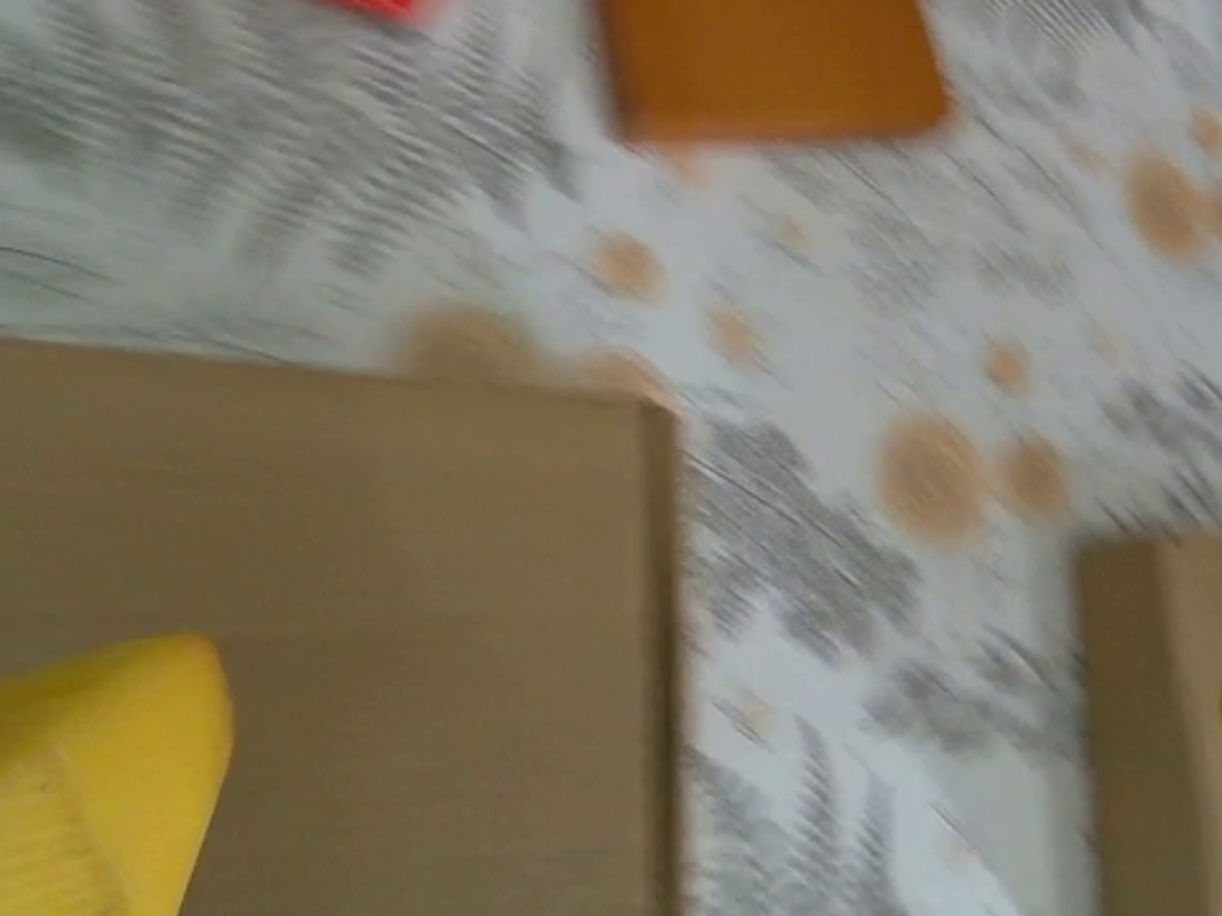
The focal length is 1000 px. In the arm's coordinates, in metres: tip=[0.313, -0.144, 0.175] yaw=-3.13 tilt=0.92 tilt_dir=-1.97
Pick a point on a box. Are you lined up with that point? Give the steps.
Box: pixel (427, 572)
Where the gripper would land if it went straight down: (444, 685)
Error right in the image ≈ -0.006 m
Error up in the image ≈ 0.021 m
Image right, in the arm's axes = (cos(yaw), sin(yaw)) = (cos(-3.13), sin(-3.13)) = (-1.000, -0.012)
Image up, in the arm's axes = (-sin(yaw), cos(yaw)) = (0.012, -1.000)
Move = error right · image right + error up · image up = -0.006 · (-1.000, -0.012) + 0.021 · (0.012, -1.000) = (0.006, -0.021) m
Target = tip + move = (0.313, -0.144) + (0.006, -0.021) = (0.319, -0.165) m
Distance to move = √(0.006² + (-0.021)²) = 0.022 m
Lined up (within 0.02 m)? 0.022 ≥ 0.02, so no
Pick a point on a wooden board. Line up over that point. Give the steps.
Wooden board: pixel (761, 11)
Where the gripper would land if it went straight down: (444, 685)
Error right in the image ≈ 0.086 m
Error up in the image ≈ 0.198 m
Image right, in the arm's axes = (cos(yaw), sin(yaw)) = (cos(-3.13), sin(-3.13)) = (-1.000, -0.012)
Image up, in the arm's axes = (-sin(yaw), cos(yaw)) = (0.012, -1.000)
Move = error right · image right + error up · image up = 0.086 · (-1.000, -0.012) + 0.198 · (0.012, -1.000) = (-0.084, -0.199) m
Target = tip + move = (0.313, -0.144) + (-0.084, -0.199) = (0.229, -0.343) m
Distance to move = √((-0.084)² + (-0.199)²) = 0.216 m
Lined up to begin with (within 0.02 m)? 0.216 ≥ 0.02, so no
